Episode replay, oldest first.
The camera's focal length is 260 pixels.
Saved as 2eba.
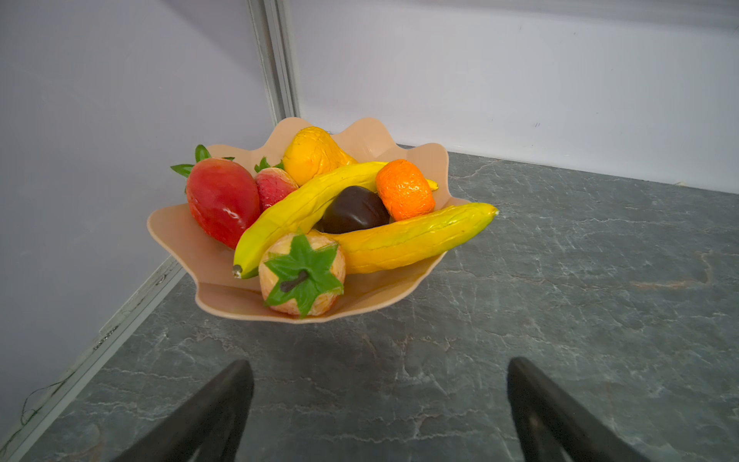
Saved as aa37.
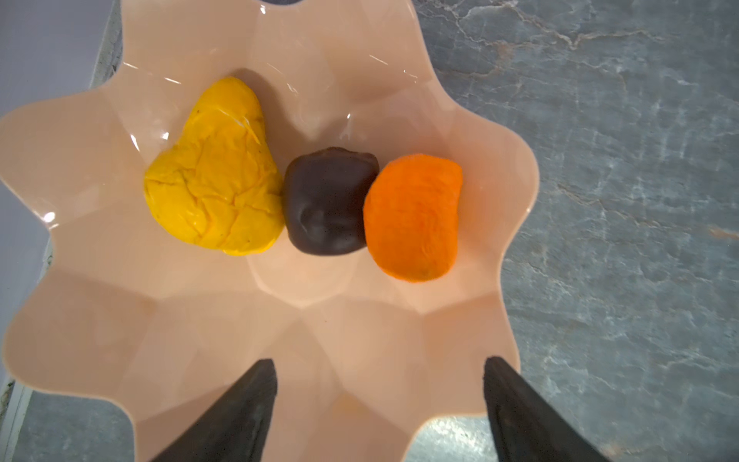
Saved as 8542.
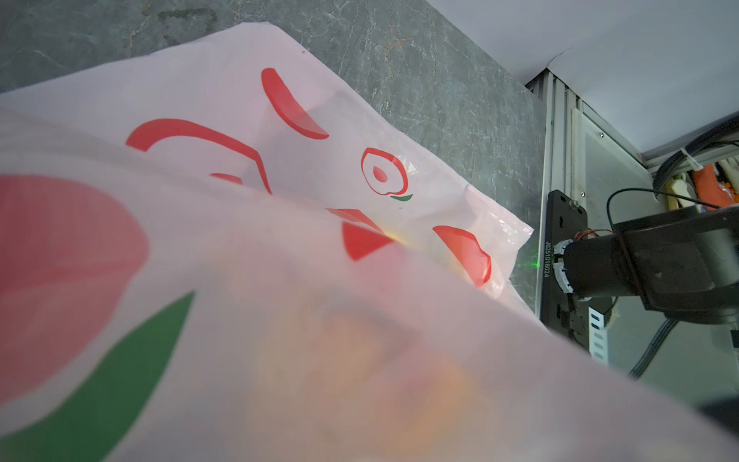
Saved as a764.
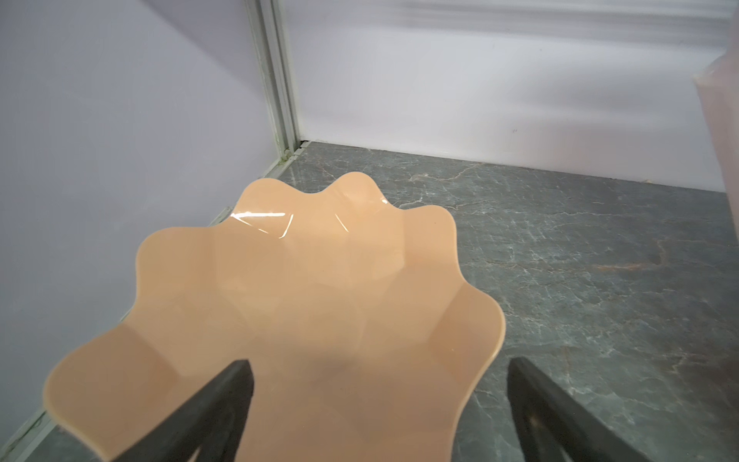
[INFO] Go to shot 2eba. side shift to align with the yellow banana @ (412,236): right by 0.027m
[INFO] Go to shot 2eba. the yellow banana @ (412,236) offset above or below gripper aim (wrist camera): up by 0.005m
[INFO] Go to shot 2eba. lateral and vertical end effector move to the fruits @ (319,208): left by 0.045m, then up by 0.001m
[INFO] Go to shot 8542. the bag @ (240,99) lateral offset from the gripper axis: left by 0.105m
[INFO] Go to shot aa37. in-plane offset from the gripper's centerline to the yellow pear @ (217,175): left by 0.072m, then up by 0.054m
